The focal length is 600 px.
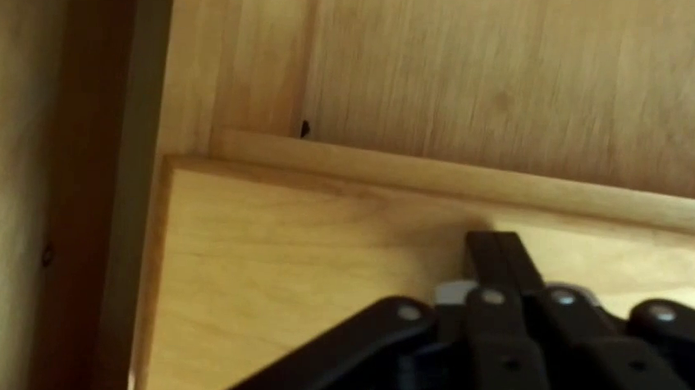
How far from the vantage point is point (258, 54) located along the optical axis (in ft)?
0.75

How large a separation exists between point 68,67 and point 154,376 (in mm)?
171

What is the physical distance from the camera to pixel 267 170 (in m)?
0.18

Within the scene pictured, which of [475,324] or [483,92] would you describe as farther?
[483,92]

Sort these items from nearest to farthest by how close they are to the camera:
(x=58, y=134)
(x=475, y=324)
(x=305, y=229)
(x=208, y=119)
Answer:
(x=475, y=324) → (x=305, y=229) → (x=208, y=119) → (x=58, y=134)

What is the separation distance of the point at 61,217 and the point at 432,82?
0.20 meters

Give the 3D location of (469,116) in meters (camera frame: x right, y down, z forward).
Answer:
(0.065, -0.042, 0.318)

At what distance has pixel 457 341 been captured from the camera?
0.12 meters

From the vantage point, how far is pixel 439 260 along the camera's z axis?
169 mm

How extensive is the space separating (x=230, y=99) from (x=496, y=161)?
16.4 cm

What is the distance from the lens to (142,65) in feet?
1.12

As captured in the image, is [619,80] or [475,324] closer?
[475,324]

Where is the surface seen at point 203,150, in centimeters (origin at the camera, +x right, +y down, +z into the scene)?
(-4.5, -1.4, 19.4)

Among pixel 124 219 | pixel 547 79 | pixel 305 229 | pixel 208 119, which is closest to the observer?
pixel 305 229

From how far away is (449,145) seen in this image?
32.0 centimetres

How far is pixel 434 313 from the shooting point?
0.393 ft

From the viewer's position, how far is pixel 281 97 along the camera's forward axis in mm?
271

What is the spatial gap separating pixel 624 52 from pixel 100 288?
0.31m

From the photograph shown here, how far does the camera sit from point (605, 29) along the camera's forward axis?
12.12 inches

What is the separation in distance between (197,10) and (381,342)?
129 mm

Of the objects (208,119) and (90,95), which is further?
(90,95)

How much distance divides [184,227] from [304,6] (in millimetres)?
152

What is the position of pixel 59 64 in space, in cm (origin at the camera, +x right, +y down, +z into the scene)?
(-12.9, -5.9, 28.0)
